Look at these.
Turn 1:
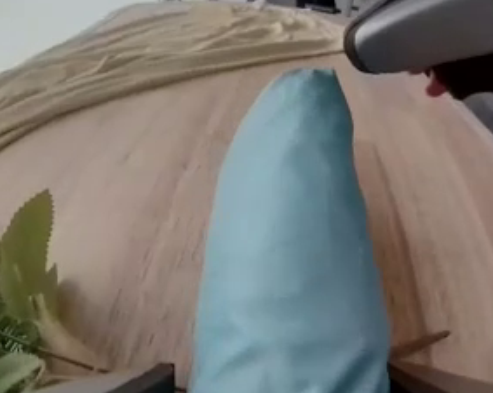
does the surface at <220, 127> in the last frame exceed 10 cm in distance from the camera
yes

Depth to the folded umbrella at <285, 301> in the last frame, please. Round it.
7 cm

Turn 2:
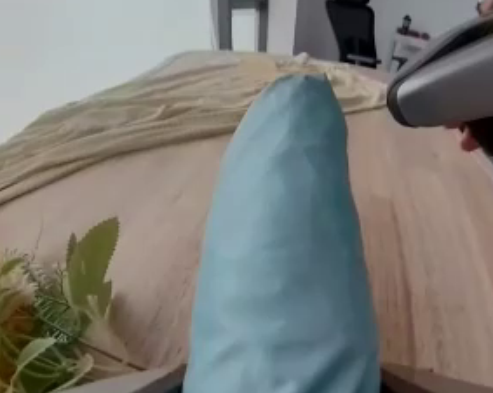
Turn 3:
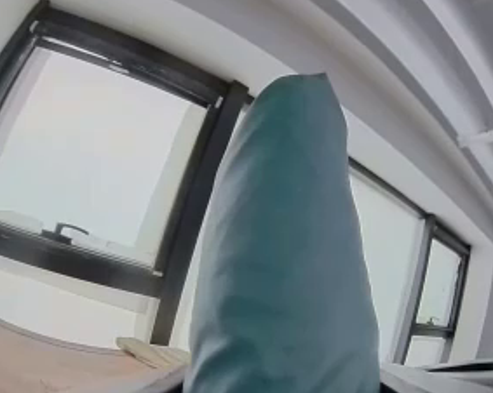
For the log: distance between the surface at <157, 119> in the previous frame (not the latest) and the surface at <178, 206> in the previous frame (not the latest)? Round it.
16 cm

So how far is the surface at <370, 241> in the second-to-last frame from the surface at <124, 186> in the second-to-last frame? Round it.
23 cm

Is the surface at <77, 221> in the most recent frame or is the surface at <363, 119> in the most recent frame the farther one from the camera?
the surface at <363, 119> in the most recent frame

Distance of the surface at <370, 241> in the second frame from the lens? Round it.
20 cm

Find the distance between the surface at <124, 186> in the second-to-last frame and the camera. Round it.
25 cm

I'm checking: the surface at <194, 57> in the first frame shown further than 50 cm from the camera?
no

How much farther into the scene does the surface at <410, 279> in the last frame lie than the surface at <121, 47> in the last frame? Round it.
68 cm

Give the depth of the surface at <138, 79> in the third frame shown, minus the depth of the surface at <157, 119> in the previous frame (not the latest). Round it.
68 cm

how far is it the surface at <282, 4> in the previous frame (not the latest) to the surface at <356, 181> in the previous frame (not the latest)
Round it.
254 cm

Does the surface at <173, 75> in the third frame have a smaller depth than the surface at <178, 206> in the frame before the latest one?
no

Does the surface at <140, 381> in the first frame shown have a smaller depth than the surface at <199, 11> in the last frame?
yes

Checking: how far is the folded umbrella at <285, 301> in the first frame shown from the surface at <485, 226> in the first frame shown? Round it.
20 cm

